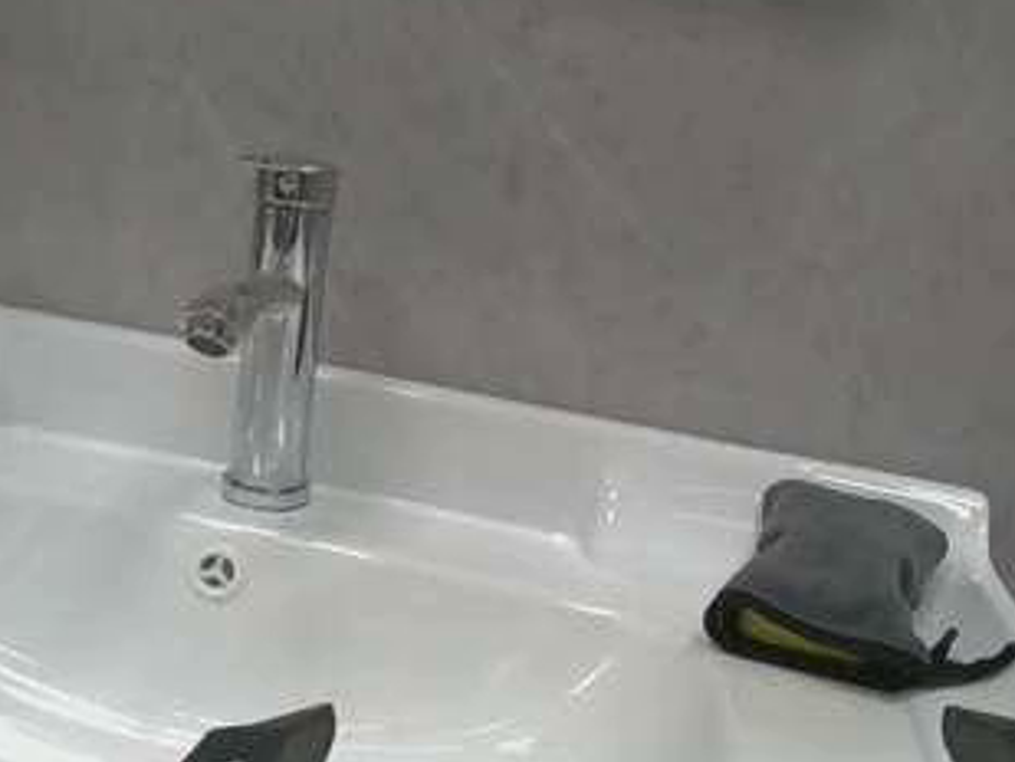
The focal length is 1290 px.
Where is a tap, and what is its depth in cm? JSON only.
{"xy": [261, 320], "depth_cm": 63.9}
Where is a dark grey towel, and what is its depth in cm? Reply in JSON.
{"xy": [826, 599], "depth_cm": 59.7}
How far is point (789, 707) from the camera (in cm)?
56.1
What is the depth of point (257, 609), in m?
0.67
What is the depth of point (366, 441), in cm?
75.5
